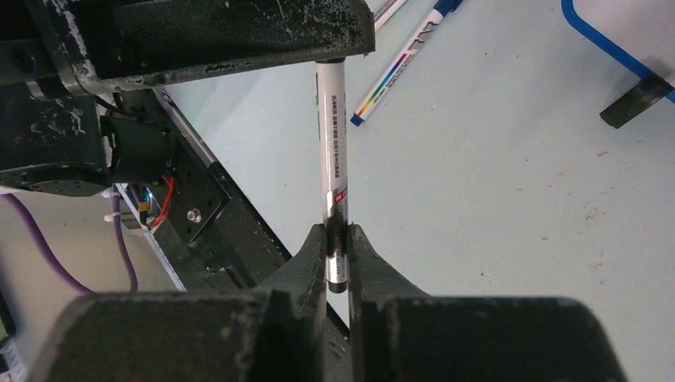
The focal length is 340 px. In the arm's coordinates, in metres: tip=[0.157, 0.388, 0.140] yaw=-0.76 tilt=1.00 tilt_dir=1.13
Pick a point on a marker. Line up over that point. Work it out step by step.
Marker: at (373, 95)
Going straight down, the gripper lands at: (411, 220)
Offset right in the picture ≈ -0.025 m
Offset up in the picture ≈ 0.096 m
Picture right, in the arm's axes = (cos(yaw), sin(yaw)) = (cos(-0.76), sin(-0.76)) = (0.725, -0.689)
Picture up, in the arm's axes = (-sin(yaw), cos(yaw)) = (0.689, 0.725)
Move = offset right * picture right + offset up * picture up = -0.025 * (0.725, -0.689) + 0.096 * (0.689, 0.725) = (0.048, 0.087) m
New position = tip + move = (0.157, 0.388) + (0.048, 0.087) = (0.205, 0.475) m
Length of the move = sqrt(0.048^2 + 0.087^2) = 0.099 m
Lined up before the move (within 0.02 m)? 0.099 >= 0.02, so no
